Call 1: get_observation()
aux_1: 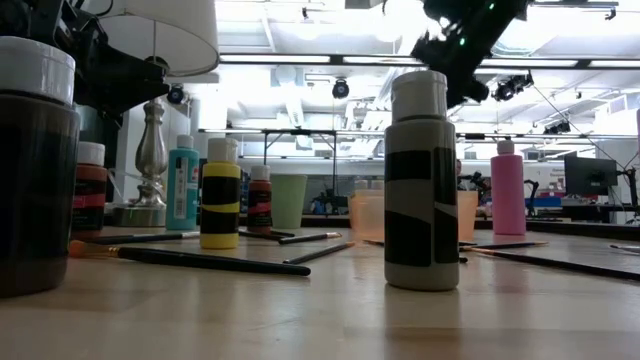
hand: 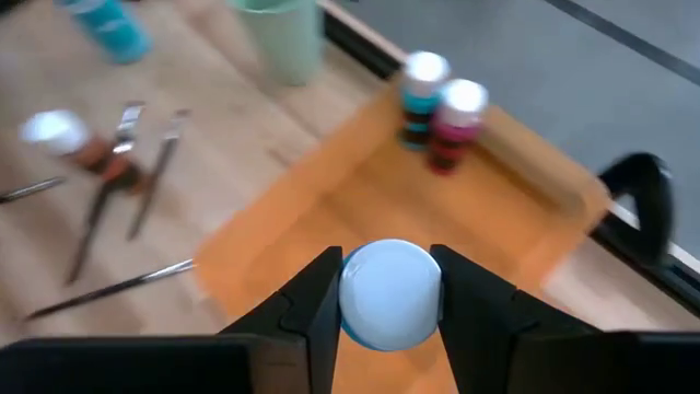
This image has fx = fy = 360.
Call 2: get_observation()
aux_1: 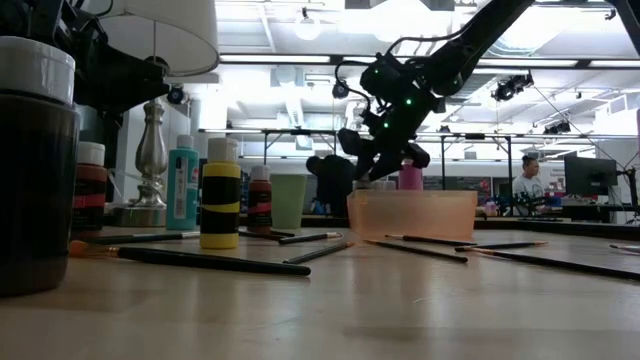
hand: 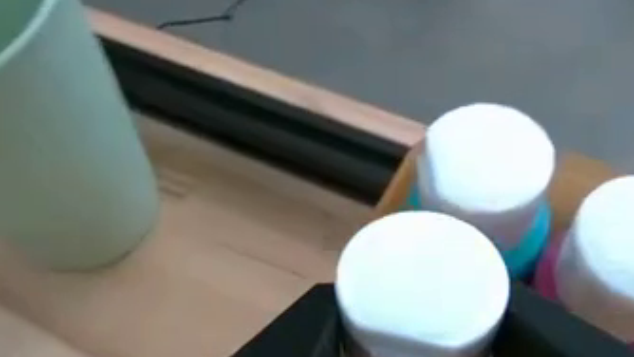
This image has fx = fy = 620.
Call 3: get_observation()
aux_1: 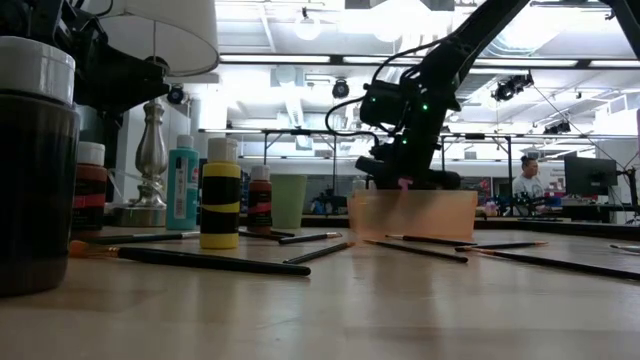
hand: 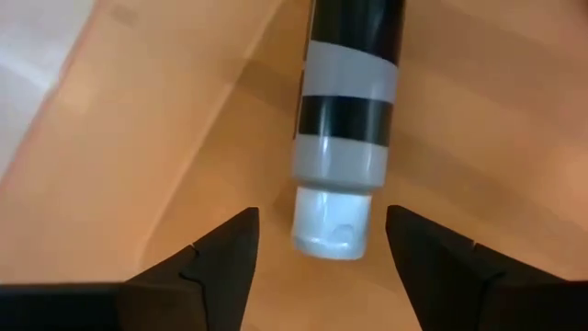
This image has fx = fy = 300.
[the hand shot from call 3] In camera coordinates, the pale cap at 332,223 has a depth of 9.6 centimeters.
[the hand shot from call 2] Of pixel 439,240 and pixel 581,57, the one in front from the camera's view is pixel 439,240.
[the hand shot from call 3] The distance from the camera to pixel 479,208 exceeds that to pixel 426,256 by 4.3 centimeters.
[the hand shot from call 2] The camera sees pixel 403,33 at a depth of 137.3 centimeters.
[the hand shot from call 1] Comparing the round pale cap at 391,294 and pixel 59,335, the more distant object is pixel 59,335.
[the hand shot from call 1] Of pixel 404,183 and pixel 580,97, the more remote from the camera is pixel 580,97.
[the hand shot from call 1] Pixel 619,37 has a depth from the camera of 133.7 centimeters.
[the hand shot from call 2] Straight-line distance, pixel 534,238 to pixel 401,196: 3.4 centimeters.
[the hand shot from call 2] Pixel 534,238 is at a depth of 13.3 centimeters.
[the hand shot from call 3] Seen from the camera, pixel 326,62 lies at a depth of 9.4 centimeters.
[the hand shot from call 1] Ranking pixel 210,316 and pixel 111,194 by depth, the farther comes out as pixel 111,194.
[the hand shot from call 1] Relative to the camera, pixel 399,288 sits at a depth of 8.8 centimeters.
